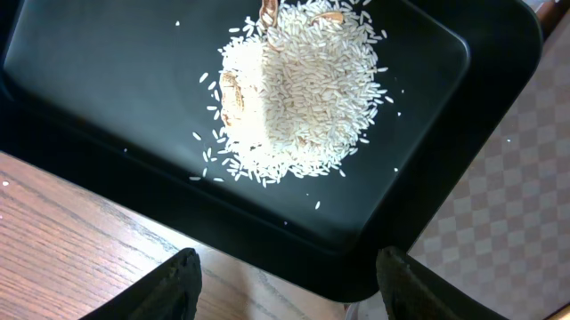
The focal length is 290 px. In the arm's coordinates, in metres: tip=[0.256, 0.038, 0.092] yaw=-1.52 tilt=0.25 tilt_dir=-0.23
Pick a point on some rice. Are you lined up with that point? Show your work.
Rice: pixel (301, 65)
Going straight down, the gripper lands at: (275, 179)
Gap right in the image ≈ 0.016 m
Gap up in the image ≈ 0.071 m
Image right, in the arm's axes = (cos(yaw), sin(yaw)) = (cos(-1.52), sin(-1.52)) = (0.051, -0.999)
Image up, in the arm's axes = (-sin(yaw), cos(yaw)) = (0.999, 0.051)
Move = gap right × image right + gap up × image up = 0.016 × (0.051, -0.999) + 0.071 × (0.999, 0.051) = (0.072, -0.012) m
Target = tip + move = (0.256, 0.038) + (0.072, -0.012) = (0.328, 0.026) m
Distance to move = √(0.072² + (-0.012)²) = 0.073 m
Lined up (within 0.02 m)? 0.073 ≥ 0.02, so no
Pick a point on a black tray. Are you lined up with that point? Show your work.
Black tray: pixel (105, 66)
Going straight down, the gripper lands at: (275, 179)
Gap right in the image ≈ -0.102 m
Gap up in the image ≈ 0.071 m
Image right, in the arm's axes = (cos(yaw), sin(yaw)) = (cos(-1.52), sin(-1.52)) = (0.051, -0.999)
Image up, in the arm's axes = (-sin(yaw), cos(yaw)) = (0.999, 0.051)
Move = gap right × image right + gap up × image up = -0.102 × (0.051, -0.999) + 0.071 × (0.999, 0.051) = (0.066, 0.106) m
Target = tip + move = (0.256, 0.038) + (0.066, 0.106) = (0.322, 0.144) m
Distance to move = √(0.066² + 0.106²) = 0.125 m
Lined up (within 0.02 m)? 0.125 ≥ 0.02, so no
